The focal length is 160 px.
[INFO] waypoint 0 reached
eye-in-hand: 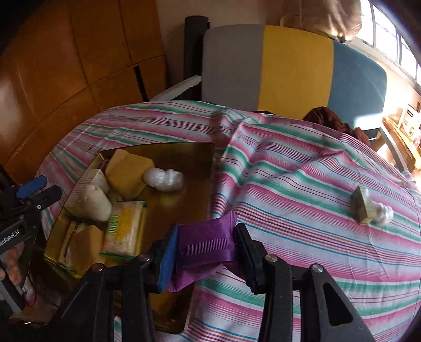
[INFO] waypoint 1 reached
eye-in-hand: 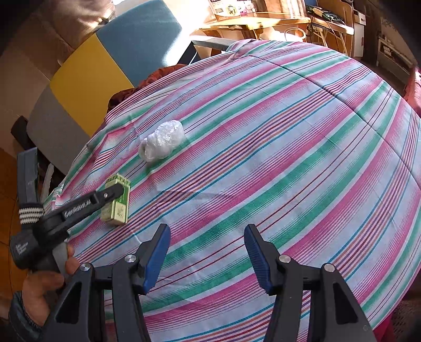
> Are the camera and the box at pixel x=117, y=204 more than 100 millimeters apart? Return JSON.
{"value": true}
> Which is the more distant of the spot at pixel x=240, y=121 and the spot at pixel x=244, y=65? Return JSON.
{"value": "spot at pixel x=244, y=65"}
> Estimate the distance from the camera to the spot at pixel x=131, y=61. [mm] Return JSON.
{"value_mm": 558}
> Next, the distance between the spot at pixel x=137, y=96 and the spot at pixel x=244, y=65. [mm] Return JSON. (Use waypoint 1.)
{"value_mm": 262}
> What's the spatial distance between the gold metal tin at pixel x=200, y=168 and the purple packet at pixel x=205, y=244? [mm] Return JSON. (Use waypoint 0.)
{"value_mm": 218}
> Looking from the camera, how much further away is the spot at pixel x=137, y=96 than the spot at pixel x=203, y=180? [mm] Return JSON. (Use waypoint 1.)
{"value_mm": 127}
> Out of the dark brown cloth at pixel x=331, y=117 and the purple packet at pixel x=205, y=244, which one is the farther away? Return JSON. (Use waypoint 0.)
{"value": "dark brown cloth"}
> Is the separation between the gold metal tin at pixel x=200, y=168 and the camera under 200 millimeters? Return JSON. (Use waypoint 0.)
{"value": false}
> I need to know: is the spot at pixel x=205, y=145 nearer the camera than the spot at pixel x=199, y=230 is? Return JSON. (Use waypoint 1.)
{"value": false}
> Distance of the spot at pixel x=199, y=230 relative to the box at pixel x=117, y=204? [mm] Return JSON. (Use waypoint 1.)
{"value_mm": 124}
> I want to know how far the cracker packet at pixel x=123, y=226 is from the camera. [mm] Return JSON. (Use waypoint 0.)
{"value_mm": 214}
